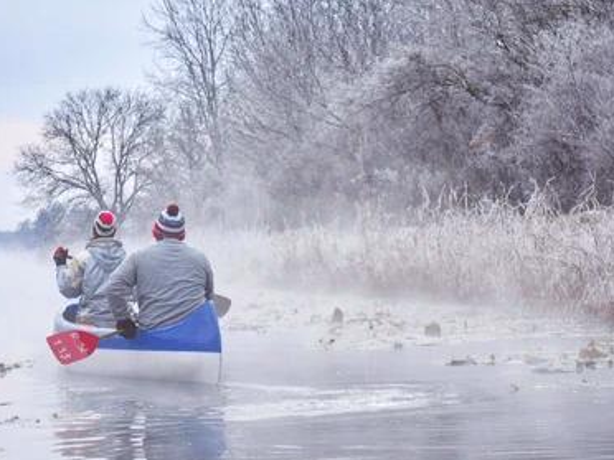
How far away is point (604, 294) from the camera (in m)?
16.3

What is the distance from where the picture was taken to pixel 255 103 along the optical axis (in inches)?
1800

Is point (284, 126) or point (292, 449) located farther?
point (284, 126)

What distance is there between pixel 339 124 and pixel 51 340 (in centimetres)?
2408

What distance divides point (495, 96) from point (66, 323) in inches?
615

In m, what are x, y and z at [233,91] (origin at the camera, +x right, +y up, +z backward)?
(-2.64, 4.98, -48.44)

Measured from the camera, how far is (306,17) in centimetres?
4479

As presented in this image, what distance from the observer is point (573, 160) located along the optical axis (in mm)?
25009

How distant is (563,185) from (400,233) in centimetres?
366

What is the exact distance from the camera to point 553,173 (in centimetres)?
2567

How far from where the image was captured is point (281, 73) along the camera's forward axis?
4478cm

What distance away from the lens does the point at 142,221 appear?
6371 centimetres

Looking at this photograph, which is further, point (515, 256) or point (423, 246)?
point (423, 246)

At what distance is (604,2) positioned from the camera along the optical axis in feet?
83.4

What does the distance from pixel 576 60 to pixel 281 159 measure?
2001 cm

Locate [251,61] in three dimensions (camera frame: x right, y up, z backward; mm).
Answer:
(-1944, 5919, -47408)

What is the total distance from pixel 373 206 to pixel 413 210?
19.1ft

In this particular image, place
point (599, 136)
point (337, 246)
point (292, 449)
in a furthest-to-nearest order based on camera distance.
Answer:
point (337, 246)
point (599, 136)
point (292, 449)

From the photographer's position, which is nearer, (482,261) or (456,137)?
(482,261)

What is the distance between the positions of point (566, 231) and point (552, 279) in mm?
683

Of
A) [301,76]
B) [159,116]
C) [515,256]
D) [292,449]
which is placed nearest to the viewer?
[292,449]

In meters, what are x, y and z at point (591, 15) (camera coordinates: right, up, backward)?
(5.42, 4.08, -25.53)
